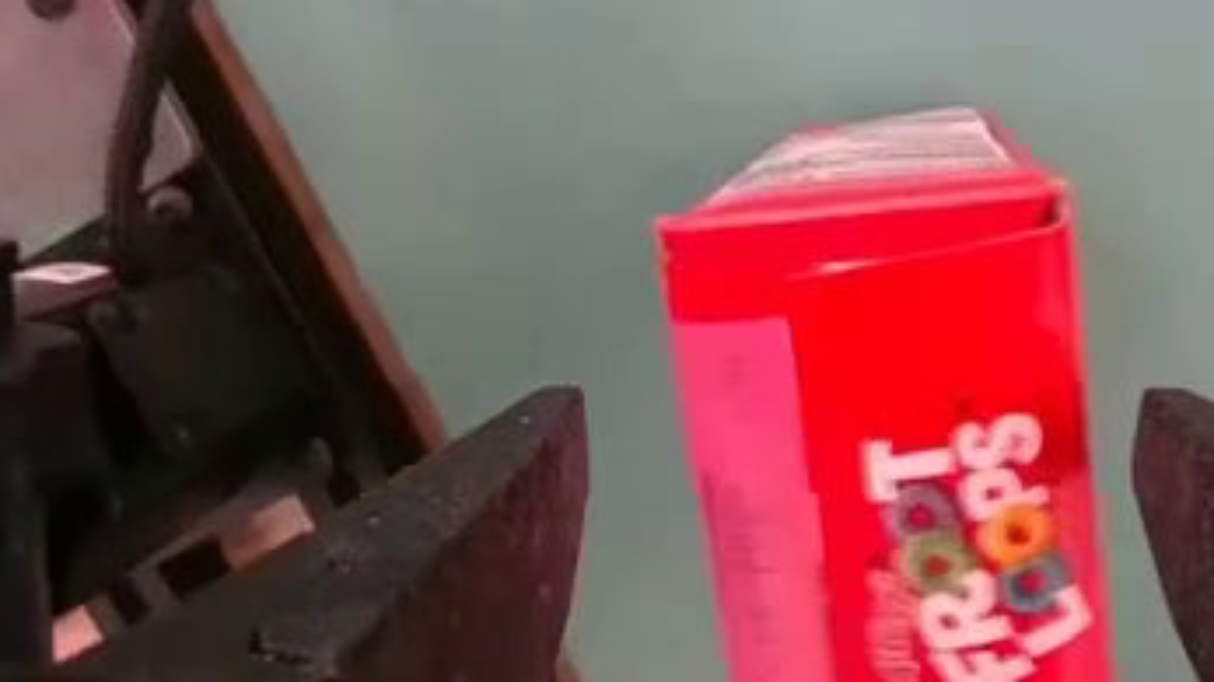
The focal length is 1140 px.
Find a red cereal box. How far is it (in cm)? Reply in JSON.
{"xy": [872, 292], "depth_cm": 11.1}
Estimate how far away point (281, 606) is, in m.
0.064
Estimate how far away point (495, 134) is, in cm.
23.3
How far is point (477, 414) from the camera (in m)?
0.242
